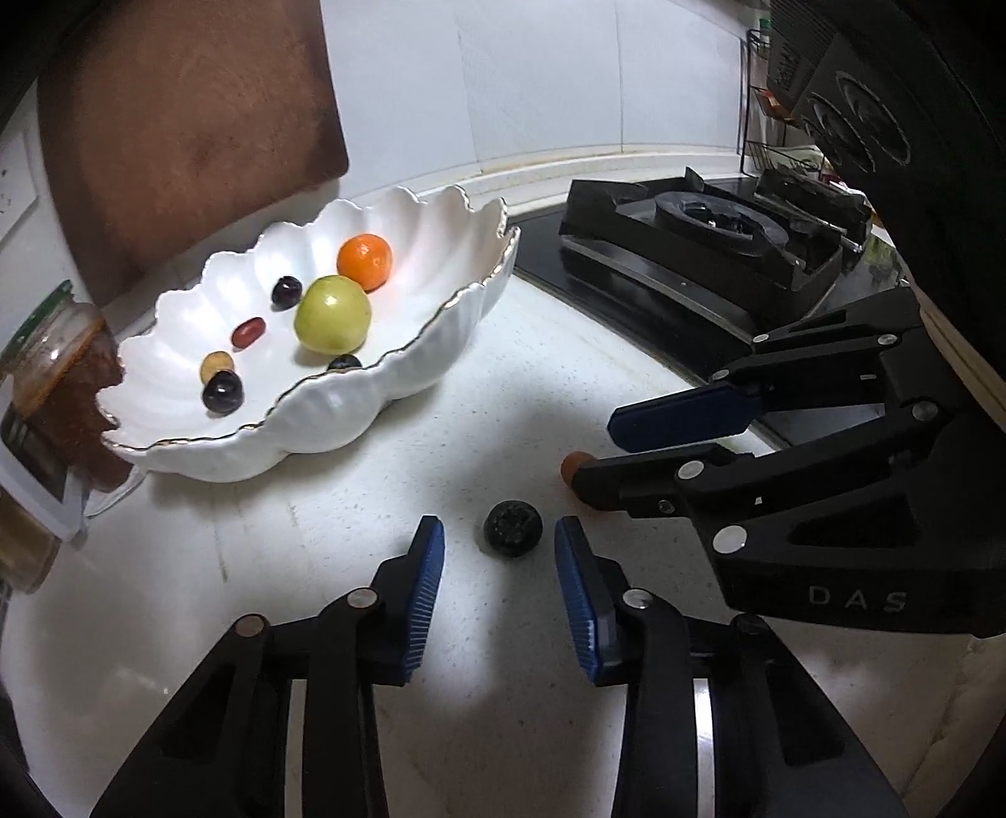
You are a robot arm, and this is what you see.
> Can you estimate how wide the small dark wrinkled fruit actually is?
The true width of the small dark wrinkled fruit is 2.2 cm.
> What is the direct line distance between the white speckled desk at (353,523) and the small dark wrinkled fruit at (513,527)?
Straight-line distance, the white speckled desk to the small dark wrinkled fruit: 7.2 cm.
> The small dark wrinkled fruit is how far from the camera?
From the viewpoint of this photo, the small dark wrinkled fruit is 13.9 cm away.
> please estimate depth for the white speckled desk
The white speckled desk appears at a camera distance of 15.9 cm.
